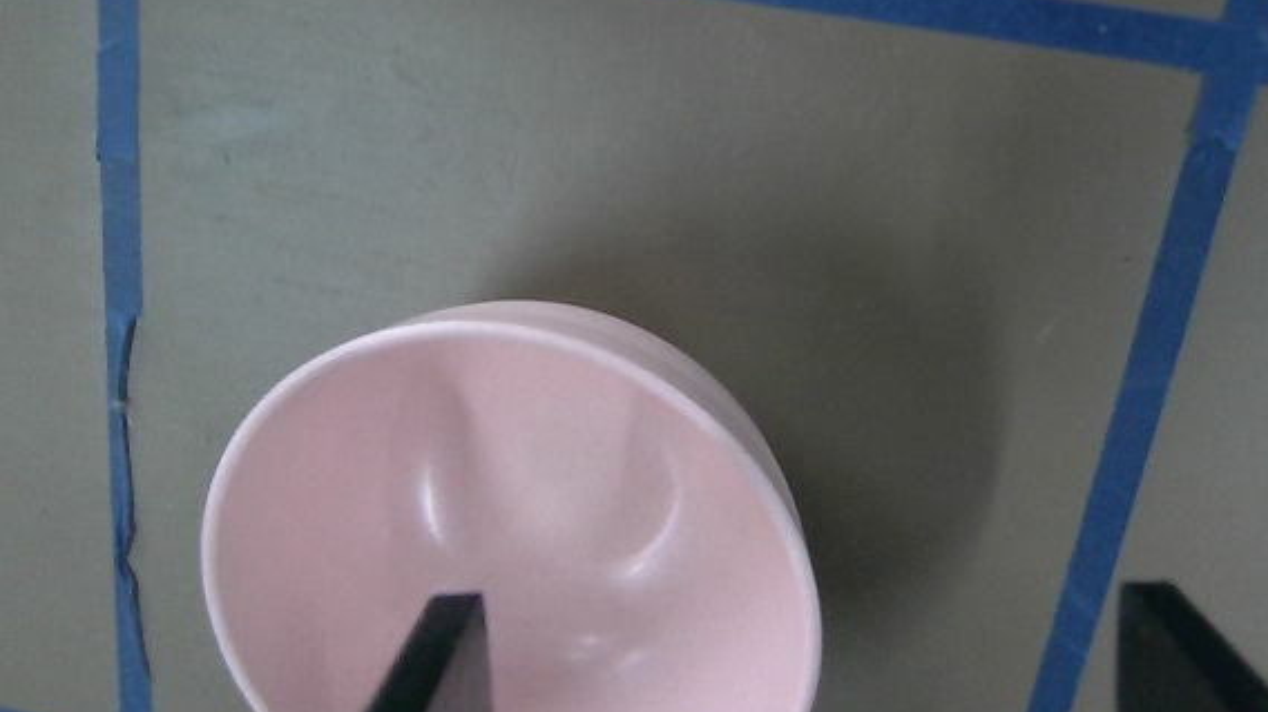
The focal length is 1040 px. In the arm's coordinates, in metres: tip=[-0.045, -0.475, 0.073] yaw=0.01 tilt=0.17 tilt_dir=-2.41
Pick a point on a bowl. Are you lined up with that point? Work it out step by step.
Bowl: at (539, 458)
Going straight down, the gripper lands at: (803, 550)
Error right in the picture ≈ -0.065 m
Error up in the picture ≈ -0.010 m (measured in the arm's xy plane; from this camera angle, the point appears above the landing spot)
Picture right, in the arm's axes = (cos(yaw), sin(yaw)) = (cos(0.01), sin(0.01)) = (1.000, 0.010)
Picture up, in the arm's axes = (-sin(yaw), cos(yaw)) = (-0.010, 1.000)
Move = error right × picture right + error up × picture up = -0.065 × (1.000, 0.010) + (-0.010) × (-0.010, 1.000) = (-0.065, -0.011) m
Goal = tip + move = (-0.045, -0.475) + (-0.065, -0.011) = (-0.110, -0.486) m
Length of the move = √((-0.065)² + (-0.011)²) = 0.066 m
Lined up (within 0.02 m)? 0.066 ≥ 0.02, so no
